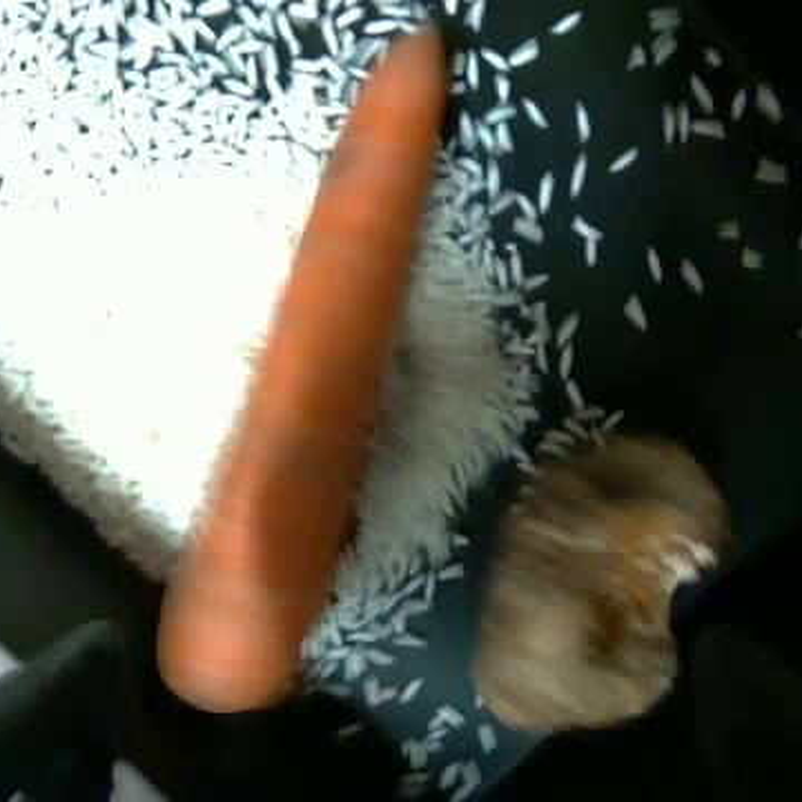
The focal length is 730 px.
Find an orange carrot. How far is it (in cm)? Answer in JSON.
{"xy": [248, 587], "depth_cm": 13.4}
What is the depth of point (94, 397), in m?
0.16
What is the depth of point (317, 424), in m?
0.13
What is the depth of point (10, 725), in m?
0.07
